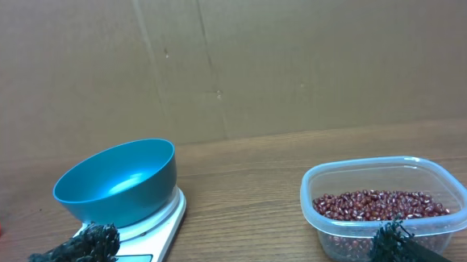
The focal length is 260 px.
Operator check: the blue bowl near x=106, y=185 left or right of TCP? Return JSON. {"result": "left"}
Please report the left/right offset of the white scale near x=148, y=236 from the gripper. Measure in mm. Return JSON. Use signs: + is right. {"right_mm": -133}
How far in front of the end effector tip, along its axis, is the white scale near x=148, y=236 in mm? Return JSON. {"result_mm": 192}
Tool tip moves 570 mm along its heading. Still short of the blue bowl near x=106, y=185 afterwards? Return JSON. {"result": false}
